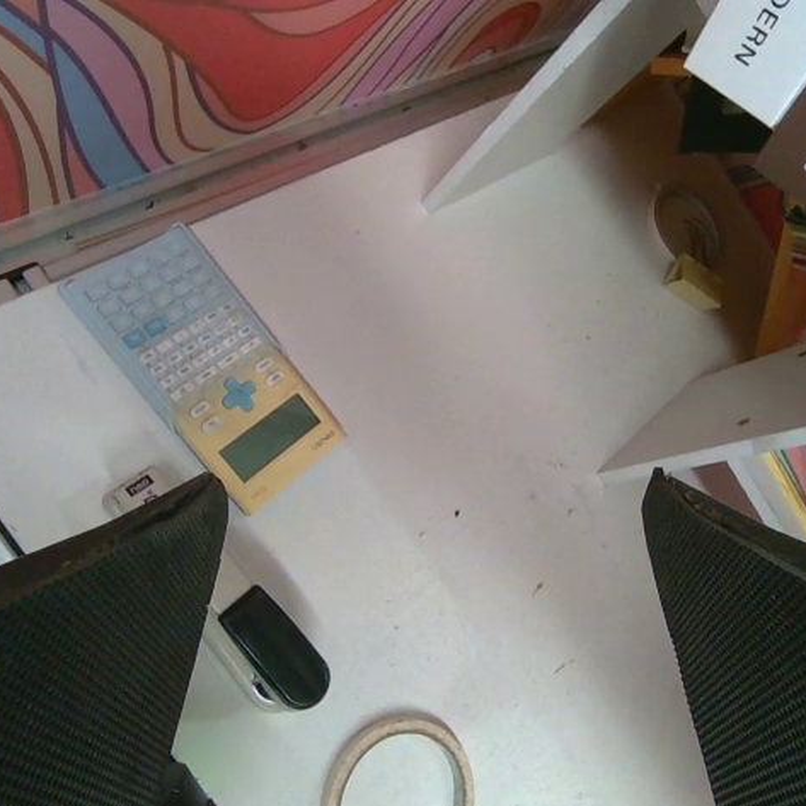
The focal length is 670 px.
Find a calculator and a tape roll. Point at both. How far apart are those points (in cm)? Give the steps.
Calculator: at (159, 305), depth ≈ 37.7 cm
Tape roll: at (397, 725), depth ≈ 39.4 cm
Difference in the image plane ≈ 27.9 cm
Depth difference = 39.4 - 37.7 = 1.7 cm
Distance = √(difference in the image plane² + depth difference²) = √(27.9² + 1.7²) = 28.0 cm
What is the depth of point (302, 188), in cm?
45.4
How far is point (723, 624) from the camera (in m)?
0.108
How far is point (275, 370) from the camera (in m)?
0.400
